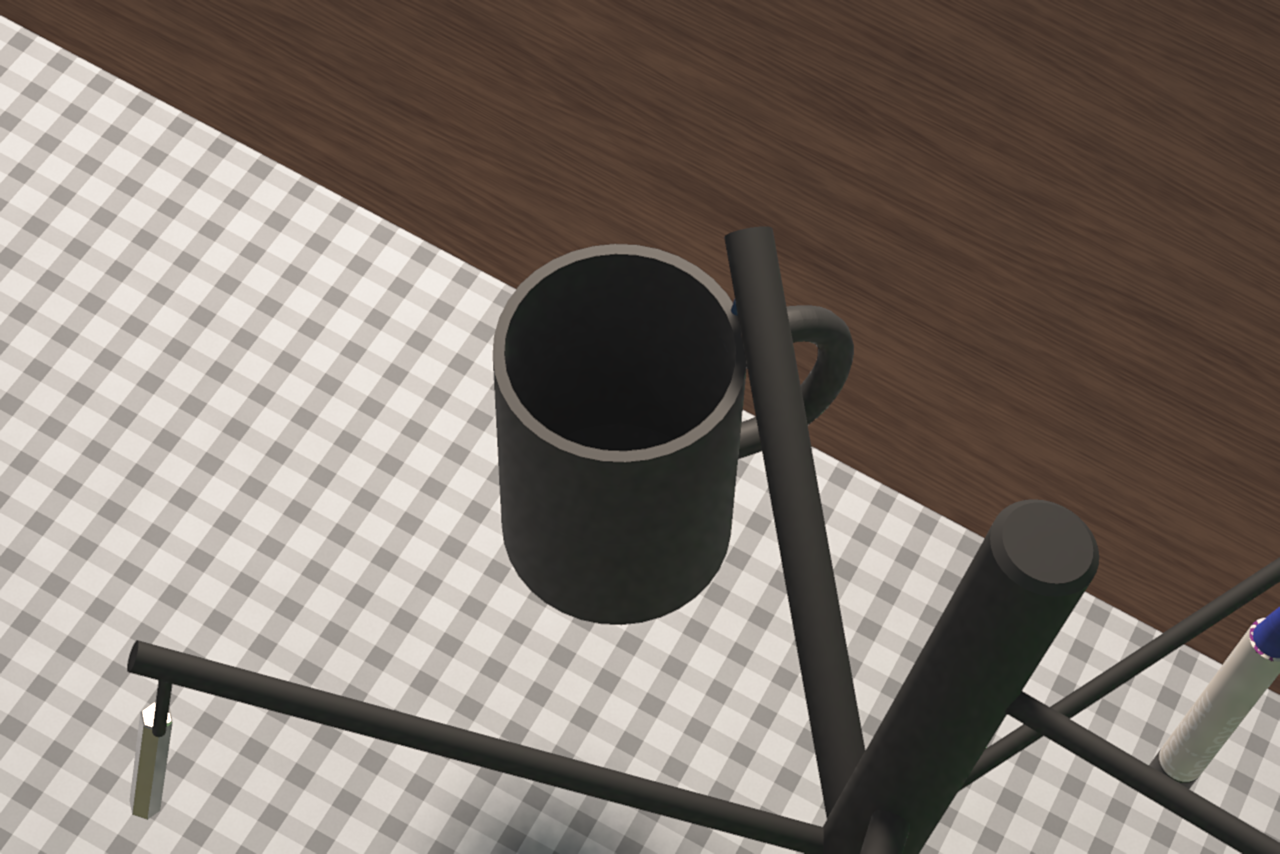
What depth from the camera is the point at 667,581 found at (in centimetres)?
80.1

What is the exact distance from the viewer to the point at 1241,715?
825 mm

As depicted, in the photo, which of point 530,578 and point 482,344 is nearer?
point 530,578

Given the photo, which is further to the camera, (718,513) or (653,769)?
(653,769)

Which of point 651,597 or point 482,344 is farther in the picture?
point 482,344

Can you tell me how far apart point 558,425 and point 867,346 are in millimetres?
1303

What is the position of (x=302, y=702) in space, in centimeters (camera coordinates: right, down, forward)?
(-7.7, 6.3, 66.5)

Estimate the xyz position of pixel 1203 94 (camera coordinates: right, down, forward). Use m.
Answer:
(0.452, -0.267, 2.336)

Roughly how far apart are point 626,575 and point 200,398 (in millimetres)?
231

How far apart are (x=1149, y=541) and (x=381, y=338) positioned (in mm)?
1177

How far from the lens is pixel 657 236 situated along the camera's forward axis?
2142mm

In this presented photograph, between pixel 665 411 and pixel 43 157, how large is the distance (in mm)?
291

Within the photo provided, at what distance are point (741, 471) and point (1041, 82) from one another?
54.13 inches

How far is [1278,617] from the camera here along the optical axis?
791 millimetres

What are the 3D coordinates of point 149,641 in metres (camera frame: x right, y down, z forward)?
(-0.154, 0.067, 0.912)

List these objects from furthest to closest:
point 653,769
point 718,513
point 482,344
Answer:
point 482,344 > point 653,769 > point 718,513

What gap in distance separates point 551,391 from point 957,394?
1.324 m

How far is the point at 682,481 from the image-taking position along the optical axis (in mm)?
754

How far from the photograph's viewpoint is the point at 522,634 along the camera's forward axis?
940 mm

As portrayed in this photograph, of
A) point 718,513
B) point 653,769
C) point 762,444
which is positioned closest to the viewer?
point 762,444

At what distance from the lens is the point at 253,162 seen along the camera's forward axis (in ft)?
3.366

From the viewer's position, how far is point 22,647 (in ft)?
2.959

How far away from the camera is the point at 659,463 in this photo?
2.429 feet
